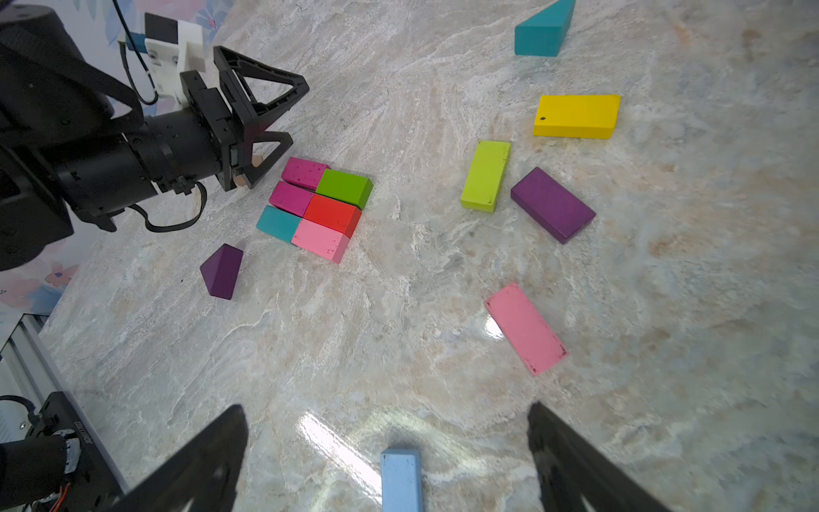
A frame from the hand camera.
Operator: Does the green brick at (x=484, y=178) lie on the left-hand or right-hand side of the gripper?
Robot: Right.
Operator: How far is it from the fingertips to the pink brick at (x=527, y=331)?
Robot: 15.5 cm.
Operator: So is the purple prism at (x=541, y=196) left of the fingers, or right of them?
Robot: Right.
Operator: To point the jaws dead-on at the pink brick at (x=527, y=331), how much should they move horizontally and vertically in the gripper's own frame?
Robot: 10.0 cm right and 5.5 cm down.
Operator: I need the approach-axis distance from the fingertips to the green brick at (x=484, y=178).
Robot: 20.0 cm.
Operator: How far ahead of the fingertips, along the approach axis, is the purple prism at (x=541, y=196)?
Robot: 17.3 cm.
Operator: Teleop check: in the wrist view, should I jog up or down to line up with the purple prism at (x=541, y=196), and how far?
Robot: 2.3 cm up.
